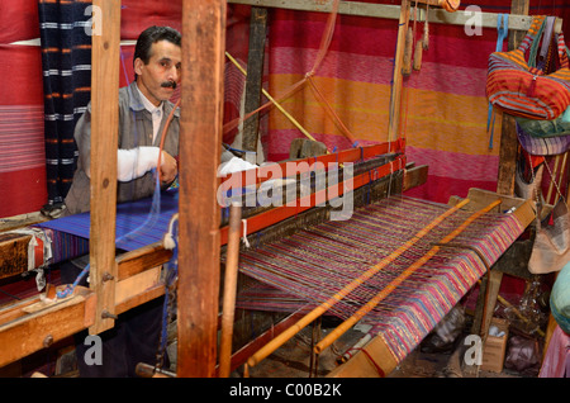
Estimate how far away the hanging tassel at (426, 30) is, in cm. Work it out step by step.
Edge pixels: (427, 5), (425, 49)
Real size ≈ 25.7 cm
Size in pixels = √((427 - 425)² + (49 - 5)²) = 44 px
Focal length ≈ 620 px
Depth = focal length × real size / size in pixels = 620 × 25.7 / 44 = 362.1 cm
